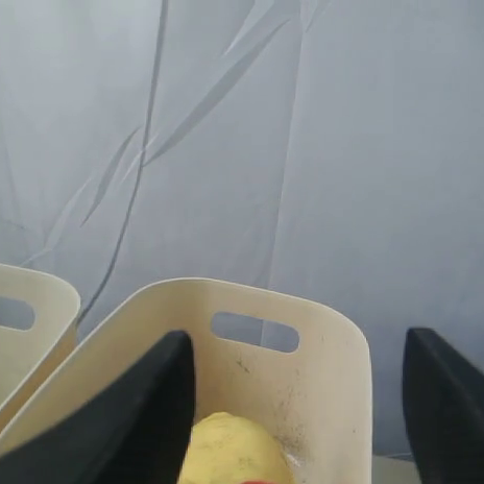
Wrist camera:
fingertip move to the small rubber chicken at pixel x=233, y=453 (meters; count right and down and forward as positive): -0.03, 0.10, 0.08
